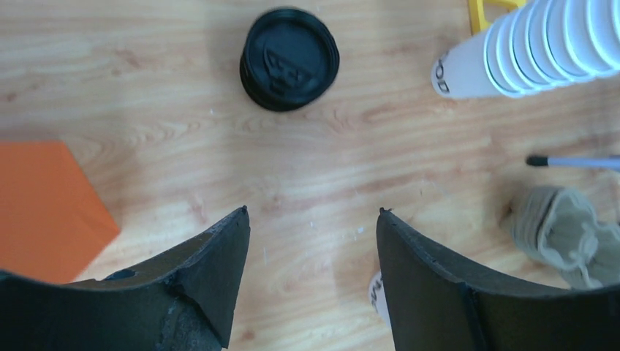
- If the gripper's fingertips can travel only 100 millimeters, is the black lid out of reach? (Y/N)
- Y
- one word, left or right: which side of the white cup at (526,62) is the black lid on in the picture?
- left
